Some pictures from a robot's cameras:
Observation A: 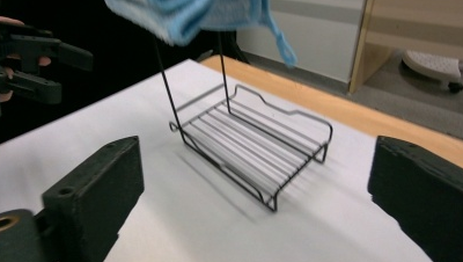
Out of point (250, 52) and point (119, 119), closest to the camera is point (119, 119).
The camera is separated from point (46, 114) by 129 cm.
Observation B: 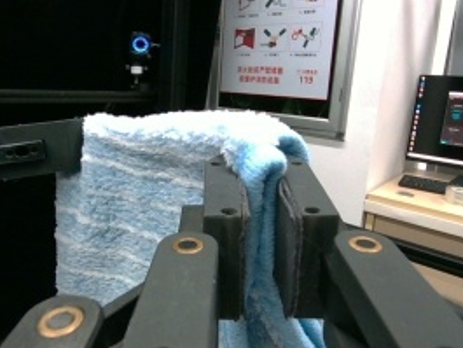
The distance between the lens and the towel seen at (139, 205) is 17 cm.
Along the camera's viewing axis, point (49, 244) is 149 cm out.
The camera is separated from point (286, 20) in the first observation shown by 157 cm.
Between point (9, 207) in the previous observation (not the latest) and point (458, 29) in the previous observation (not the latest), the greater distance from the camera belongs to point (458, 29) in the previous observation (not the latest).
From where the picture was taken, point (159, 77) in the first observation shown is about 62 cm away.
